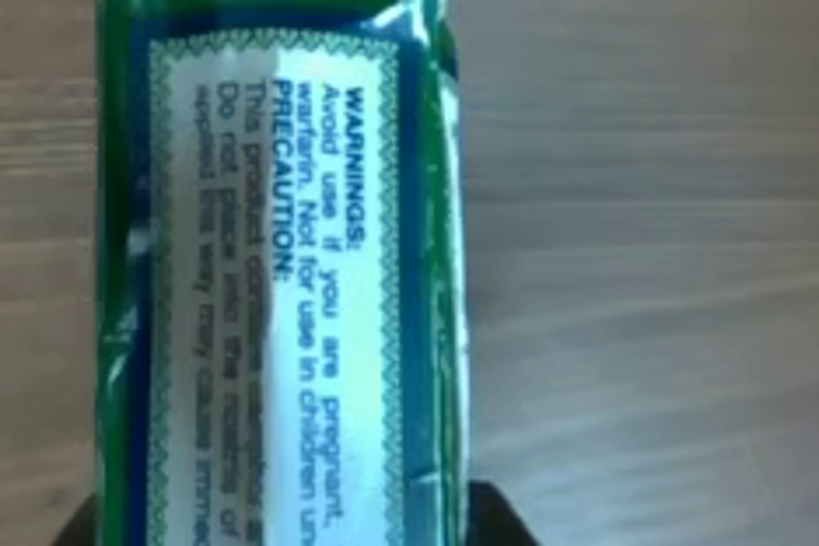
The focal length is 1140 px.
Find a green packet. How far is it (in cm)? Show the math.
Location: (278, 236)
Edge pixels: (99, 335), (463, 335)
Size in the image = 463 − 99 = 364 px
Physical size ≈ 2.5 cm
Distance = focal length × physical size / size in the image = 1140 × 2.5 / 364 = 7.8 cm
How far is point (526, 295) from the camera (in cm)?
31.0
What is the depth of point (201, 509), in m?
0.074
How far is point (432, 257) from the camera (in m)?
0.079
